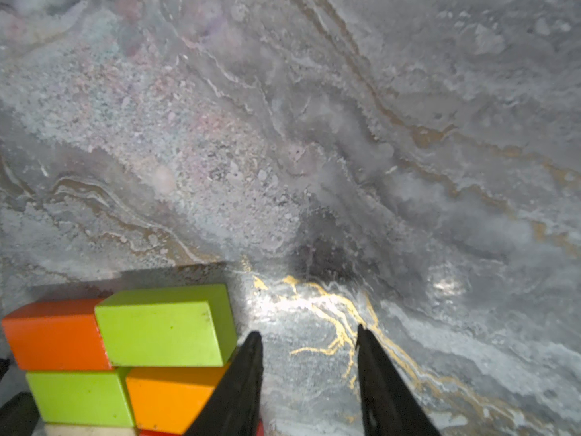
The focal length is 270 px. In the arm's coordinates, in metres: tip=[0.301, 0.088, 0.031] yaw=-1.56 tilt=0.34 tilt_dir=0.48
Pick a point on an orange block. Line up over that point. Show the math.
Orange block: pixel (51, 331)
Spot straight below the gripper: (322, 308)
Offset right in the picture ~ -0.130 m
Offset up in the picture ~ -0.019 m
Picture right, in the arm's axes = (cos(yaw), sin(yaw)) = (cos(-1.56), sin(-1.56)) = (0.011, -1.000)
Picture up, in the arm's axes = (-sin(yaw), cos(yaw)) = (1.000, 0.011)
Move = offset right * picture right + offset up * picture up = -0.130 * (0.011, -1.000) + (-0.019) * (1.000, 0.011) = (-0.020, 0.130) m
New position = tip + move = (0.301, 0.088) + (-0.020, 0.130) = (0.281, 0.218) m
Distance to move = sqrt((-0.020)**2 + 0.130**2) = 0.132 m
Lined up already (within 0.02 m)? 0.132 >= 0.02, so no
